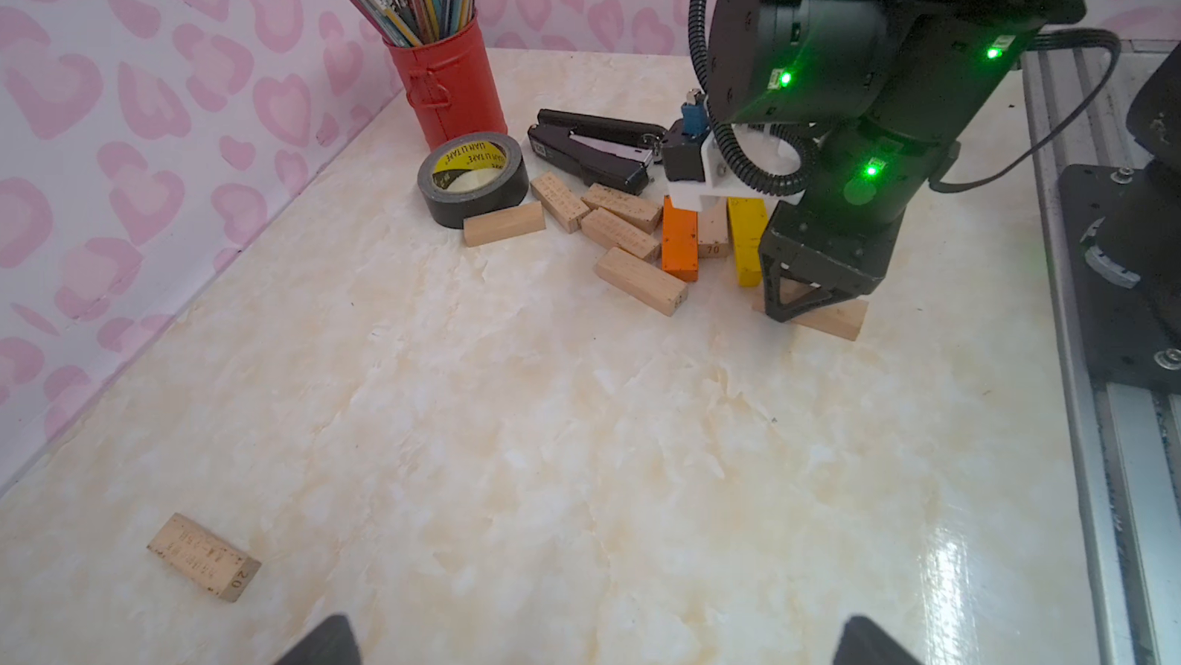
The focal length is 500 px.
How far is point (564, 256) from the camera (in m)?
0.443
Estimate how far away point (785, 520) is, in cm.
29.4
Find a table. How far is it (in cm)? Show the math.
Pixel: (516, 454)
Endpoints: (50, 453), (1069, 453)
Apparent span = 1069 - 50 = 1019 px
Real span ~ 72.3 cm
Depth = focal length * real span / apparent span = 500 * 72.3 / 1019 = 35.5 cm
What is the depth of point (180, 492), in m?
0.365
